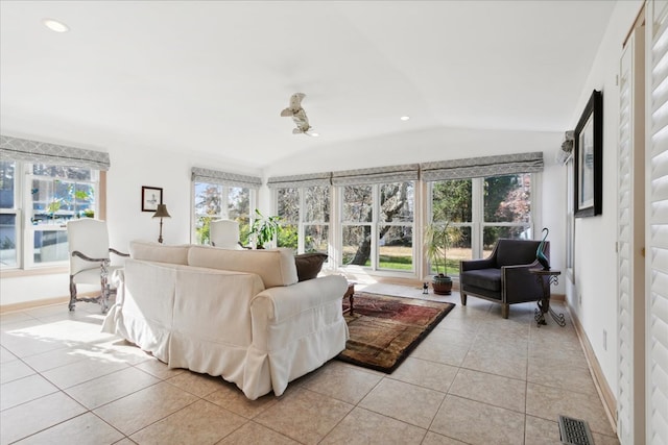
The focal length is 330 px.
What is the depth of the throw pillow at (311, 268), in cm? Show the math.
Edges: (294, 258), (327, 258)
Actual size ≈ 24.4 cm
Size in pixels = 327 - 294 = 33 px
Depth = focal length * actual size / size in pixels = 330 * 24.4 / 33 = 244.0 cm
